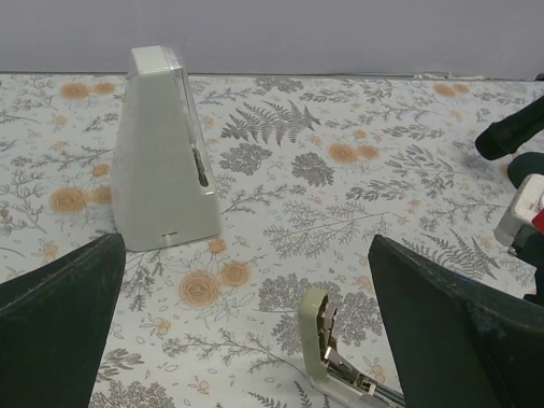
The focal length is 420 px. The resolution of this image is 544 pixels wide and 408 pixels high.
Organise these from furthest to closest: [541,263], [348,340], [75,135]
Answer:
[75,135]
[348,340]
[541,263]

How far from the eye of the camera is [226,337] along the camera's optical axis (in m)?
0.395

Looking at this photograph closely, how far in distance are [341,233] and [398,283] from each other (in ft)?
1.244

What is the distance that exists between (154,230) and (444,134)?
48.0 centimetres

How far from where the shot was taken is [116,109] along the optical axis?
56.8 centimetres

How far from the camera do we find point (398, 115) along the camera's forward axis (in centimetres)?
67.7

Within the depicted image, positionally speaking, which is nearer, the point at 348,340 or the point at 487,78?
the point at 348,340

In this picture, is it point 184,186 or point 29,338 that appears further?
point 184,186

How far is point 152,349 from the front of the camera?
375 millimetres

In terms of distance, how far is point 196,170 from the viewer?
1.274ft

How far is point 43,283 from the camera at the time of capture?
0.094 metres

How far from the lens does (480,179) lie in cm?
61.1

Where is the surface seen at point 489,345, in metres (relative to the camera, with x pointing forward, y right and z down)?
(0.079, 0.040, 0.026)

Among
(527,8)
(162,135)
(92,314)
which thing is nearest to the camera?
(92,314)

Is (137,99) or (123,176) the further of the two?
(123,176)

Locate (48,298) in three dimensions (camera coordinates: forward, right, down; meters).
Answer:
(0.092, -0.050, 0.021)

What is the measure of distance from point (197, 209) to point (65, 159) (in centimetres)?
19.9

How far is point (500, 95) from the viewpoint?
778mm

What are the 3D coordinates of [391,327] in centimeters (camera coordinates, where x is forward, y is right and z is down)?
(13.0, 3.6, 3.7)

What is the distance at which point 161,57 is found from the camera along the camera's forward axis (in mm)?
320

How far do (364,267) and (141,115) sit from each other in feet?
0.950

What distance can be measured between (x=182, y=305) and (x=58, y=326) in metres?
0.320

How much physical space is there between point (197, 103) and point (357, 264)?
1.054 feet
